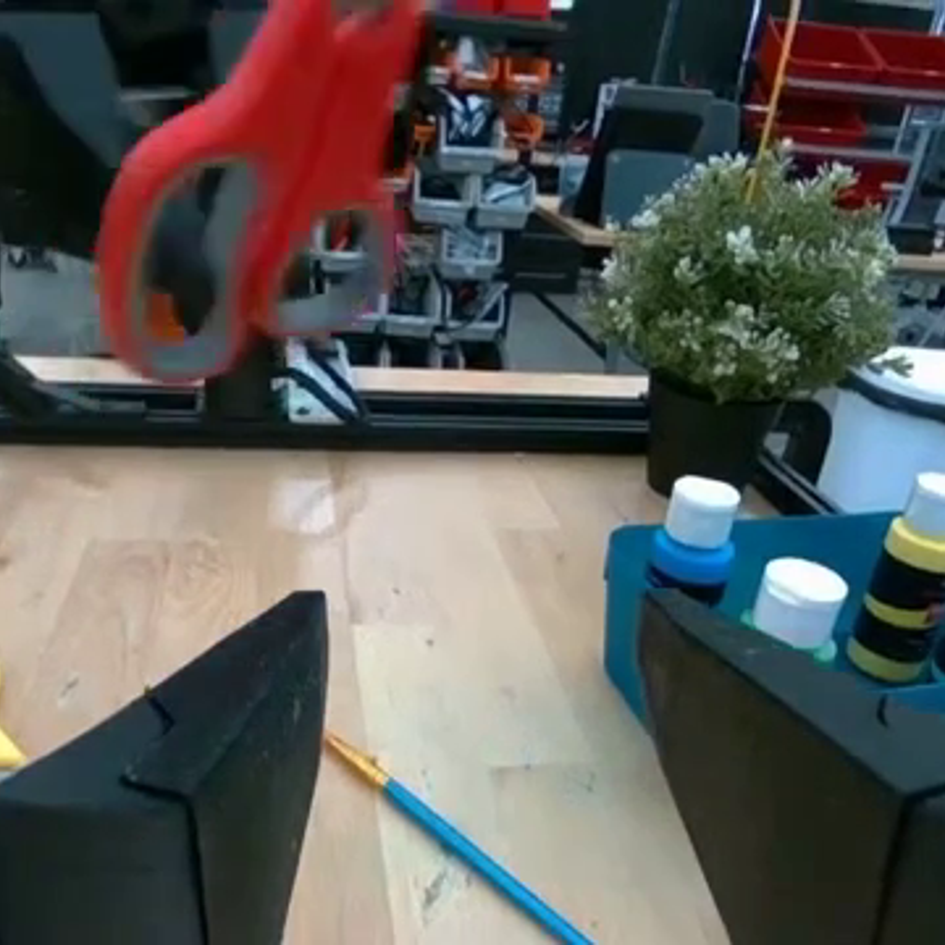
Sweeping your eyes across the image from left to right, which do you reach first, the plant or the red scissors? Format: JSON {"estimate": "the red scissors"}
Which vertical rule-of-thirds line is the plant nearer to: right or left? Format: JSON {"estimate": "right"}
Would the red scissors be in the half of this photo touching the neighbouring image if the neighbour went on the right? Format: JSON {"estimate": "no"}
